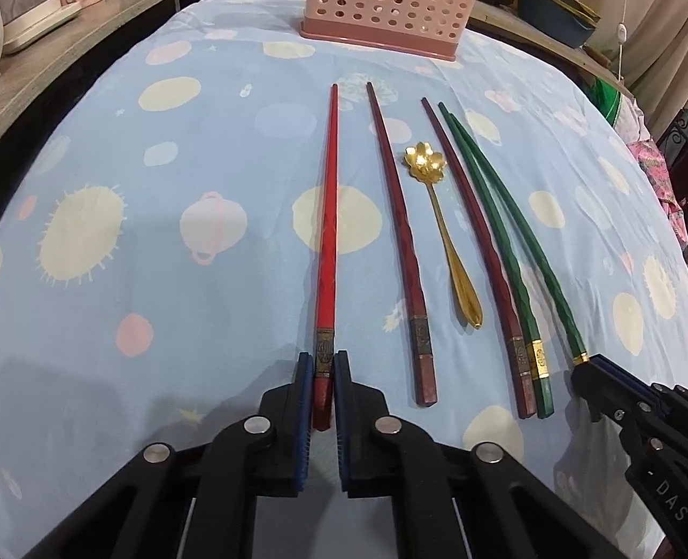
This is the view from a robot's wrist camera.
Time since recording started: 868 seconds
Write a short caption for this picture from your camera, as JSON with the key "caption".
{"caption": "Robot grippers over colorful chopsticks and a gold spoon on a light blue patterned cloth"}
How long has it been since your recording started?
It has been 868 seconds since the recording started.
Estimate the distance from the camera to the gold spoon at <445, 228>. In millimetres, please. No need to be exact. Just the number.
176
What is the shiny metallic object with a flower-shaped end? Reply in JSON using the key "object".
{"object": "spoon"}
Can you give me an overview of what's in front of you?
I'm looking at a table covered in a light blue cloth with pale yellow and pink shapes, where chopsticks in red, dark red and green are laid out along with a gold spoon. My black gripper fingers are around the lower end of the bright red chopstick, and part of another black gripper is visible at the right. A pink container with holes in it sits at the far end of the table.
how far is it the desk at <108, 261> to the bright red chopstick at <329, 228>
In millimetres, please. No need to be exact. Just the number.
115
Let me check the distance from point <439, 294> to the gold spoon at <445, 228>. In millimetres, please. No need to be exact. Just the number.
42
